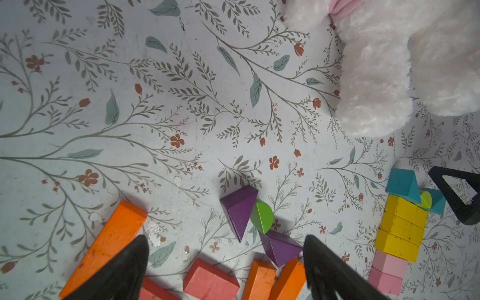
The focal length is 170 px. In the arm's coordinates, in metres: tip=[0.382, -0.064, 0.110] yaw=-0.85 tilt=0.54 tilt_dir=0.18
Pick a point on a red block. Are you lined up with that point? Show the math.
Red block: at (209, 283)
Where the gripper would land: (203, 194)
Offset right in the image ≈ 0.005 m
Offset up in the image ≈ -0.092 m
Image right, in the arm's axes = (cos(yaw), sin(yaw)) = (cos(-0.85), sin(-0.85)) = (0.660, -0.751)
Image up, in the arm's axes = (-sin(yaw), cos(yaw)) = (0.751, 0.660)
Move = offset right × image right + offset up × image up = 0.005 × (0.660, -0.751) + (-0.092) × (0.751, 0.660) = (-0.066, -0.064) m
Target = tip + move = (0.382, -0.064) + (-0.066, -0.064) = (0.316, -0.128) m
Distance to move = √((-0.066)² + (-0.064)²) = 0.092 m
Lined up (within 0.02 m)? 0.092 ≥ 0.02, so no
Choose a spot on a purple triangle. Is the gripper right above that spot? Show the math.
Purple triangle: at (237, 203)
Where the gripper would land: (203, 194)
Offset right in the image ≈ 0.034 m
Offset up in the image ≈ -0.006 m
Image right, in the arm's axes = (cos(yaw), sin(yaw)) = (cos(-0.85), sin(-0.85)) = (0.660, -0.751)
Image up, in the arm's axes = (-sin(yaw), cos(yaw)) = (0.751, 0.660)
Move = offset right × image right + offset up × image up = 0.034 × (0.660, -0.751) + (-0.006) × (0.751, 0.660) = (0.018, -0.029) m
Target = tip + move = (0.382, -0.064) + (0.018, -0.029) = (0.400, -0.093) m
Distance to move = √(0.018² + (-0.029)²) = 0.034 m
Lined up (within 0.02 m)? 0.034 ≥ 0.02, so no
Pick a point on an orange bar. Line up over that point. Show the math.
Orange bar: at (259, 285)
Where the gripper would land: (203, 194)
Offset right in the image ≈ 0.067 m
Offset up in the image ≈ -0.108 m
Image right, in the arm's axes = (cos(yaw), sin(yaw)) = (cos(-0.85), sin(-0.85)) = (0.660, -0.751)
Image up, in the arm's axes = (-sin(yaw), cos(yaw)) = (0.751, 0.660)
Move = offset right × image right + offset up × image up = 0.067 × (0.660, -0.751) + (-0.108) × (0.751, 0.660) = (-0.037, -0.122) m
Target = tip + move = (0.382, -0.064) + (-0.037, -0.122) = (0.345, -0.186) m
Distance to move = √((-0.037)² + (-0.122)²) = 0.127 m
Lined up already (within 0.02 m)? 0.127 ≥ 0.02, so no
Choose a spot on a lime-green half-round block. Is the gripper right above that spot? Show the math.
Lime-green half-round block: at (262, 214)
Where the gripper would land: (203, 194)
Offset right in the image ≈ 0.064 m
Offset up in the image ≈ -0.021 m
Image right, in the arm's axes = (cos(yaw), sin(yaw)) = (cos(-0.85), sin(-0.85)) = (0.660, -0.751)
Image up, in the arm's axes = (-sin(yaw), cos(yaw)) = (0.751, 0.660)
Move = offset right × image right + offset up × image up = 0.064 × (0.660, -0.751) + (-0.021) × (0.751, 0.660) = (0.026, -0.062) m
Target = tip + move = (0.382, -0.064) + (0.026, -0.062) = (0.408, -0.126) m
Distance to move = √(0.026² + (-0.062)²) = 0.067 m
Lined up (within 0.02 m)? 0.067 ≥ 0.02, so no
